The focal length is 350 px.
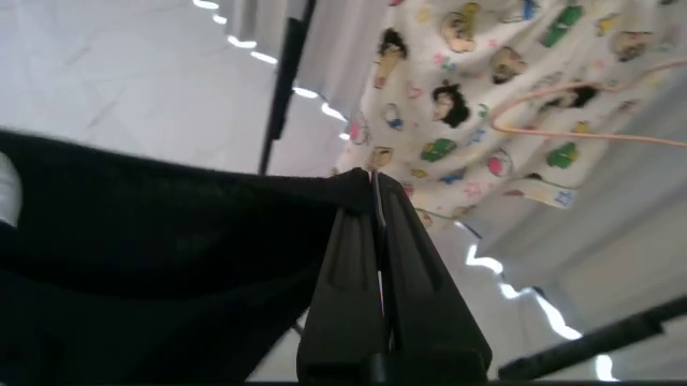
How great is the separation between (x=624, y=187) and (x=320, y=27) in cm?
119.7

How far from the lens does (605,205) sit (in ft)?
3.32

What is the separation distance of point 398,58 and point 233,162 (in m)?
1.06

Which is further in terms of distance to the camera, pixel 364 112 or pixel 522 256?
pixel 522 256

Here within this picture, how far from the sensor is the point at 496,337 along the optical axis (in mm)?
1170

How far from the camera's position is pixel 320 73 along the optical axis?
156.1 cm

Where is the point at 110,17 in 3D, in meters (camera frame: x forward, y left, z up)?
(1.638, 1.100, 0.832)

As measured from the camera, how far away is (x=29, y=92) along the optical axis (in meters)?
1.26

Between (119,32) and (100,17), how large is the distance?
13.7cm

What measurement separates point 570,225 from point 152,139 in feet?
4.88

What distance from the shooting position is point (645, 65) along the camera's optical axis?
1.397 ft

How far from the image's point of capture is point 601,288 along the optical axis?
113.0 cm

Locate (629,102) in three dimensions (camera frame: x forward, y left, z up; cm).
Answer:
(45.9, -38.5, 12.0)

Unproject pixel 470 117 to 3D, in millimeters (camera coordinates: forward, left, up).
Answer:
(454, -169, 97)

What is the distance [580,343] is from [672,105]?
0.70m

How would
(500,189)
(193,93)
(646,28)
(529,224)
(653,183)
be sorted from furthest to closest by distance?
(193,93)
(529,224)
(653,183)
(500,189)
(646,28)

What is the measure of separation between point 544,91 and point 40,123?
1.52 m

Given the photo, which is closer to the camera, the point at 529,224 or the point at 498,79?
the point at 498,79

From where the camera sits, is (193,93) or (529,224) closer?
(529,224)

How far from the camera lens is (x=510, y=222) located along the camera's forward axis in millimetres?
1244

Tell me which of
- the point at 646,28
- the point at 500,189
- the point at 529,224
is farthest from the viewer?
the point at 529,224

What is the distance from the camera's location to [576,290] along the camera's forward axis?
3.907 feet

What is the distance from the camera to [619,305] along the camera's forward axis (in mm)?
1108
